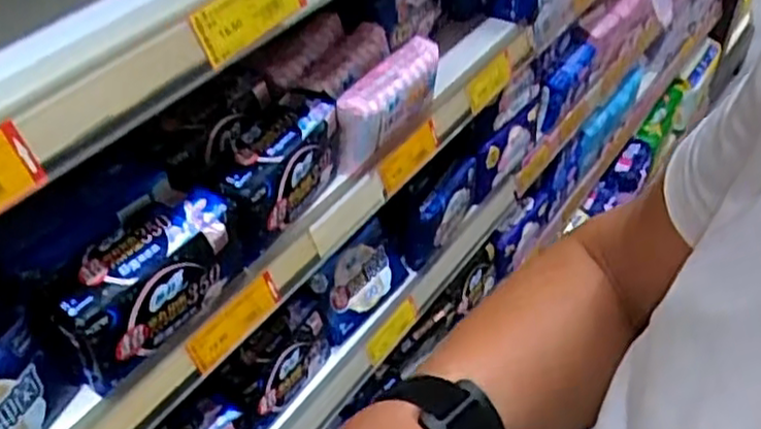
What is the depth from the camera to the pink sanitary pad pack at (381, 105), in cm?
70.3
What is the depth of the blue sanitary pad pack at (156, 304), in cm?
56.6
